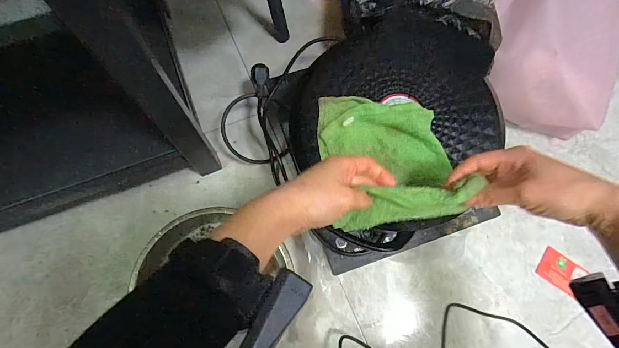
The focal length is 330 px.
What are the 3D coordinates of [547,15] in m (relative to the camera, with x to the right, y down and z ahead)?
(0.355, -0.237, 0.497)

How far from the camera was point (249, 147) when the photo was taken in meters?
0.61

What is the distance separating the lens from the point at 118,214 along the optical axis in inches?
21.99

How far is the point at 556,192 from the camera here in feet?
0.98

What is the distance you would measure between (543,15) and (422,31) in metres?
0.18

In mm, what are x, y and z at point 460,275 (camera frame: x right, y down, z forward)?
(247, 166, 543)

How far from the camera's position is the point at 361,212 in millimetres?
363

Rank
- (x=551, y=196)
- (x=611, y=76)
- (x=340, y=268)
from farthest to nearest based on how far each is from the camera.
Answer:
1. (x=611, y=76)
2. (x=340, y=268)
3. (x=551, y=196)

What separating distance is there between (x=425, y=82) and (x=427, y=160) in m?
0.12

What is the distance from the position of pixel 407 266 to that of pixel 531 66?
37.5cm

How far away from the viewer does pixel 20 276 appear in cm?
51.8

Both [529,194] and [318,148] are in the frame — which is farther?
[318,148]

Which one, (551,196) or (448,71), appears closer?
(551,196)

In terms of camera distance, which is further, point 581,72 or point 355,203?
point 581,72

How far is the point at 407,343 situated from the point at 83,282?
518 millimetres

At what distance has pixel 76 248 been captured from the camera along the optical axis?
539 millimetres

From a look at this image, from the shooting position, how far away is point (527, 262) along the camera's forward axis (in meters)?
0.55

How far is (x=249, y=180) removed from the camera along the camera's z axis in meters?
0.59

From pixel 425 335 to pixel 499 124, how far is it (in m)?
0.33

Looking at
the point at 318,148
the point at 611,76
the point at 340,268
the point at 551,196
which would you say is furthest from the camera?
the point at 611,76

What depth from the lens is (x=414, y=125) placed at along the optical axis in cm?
42.0

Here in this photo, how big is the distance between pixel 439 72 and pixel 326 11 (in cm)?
33.8

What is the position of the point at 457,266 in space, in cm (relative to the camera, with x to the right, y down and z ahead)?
(24.2, 15.2, 54.6)
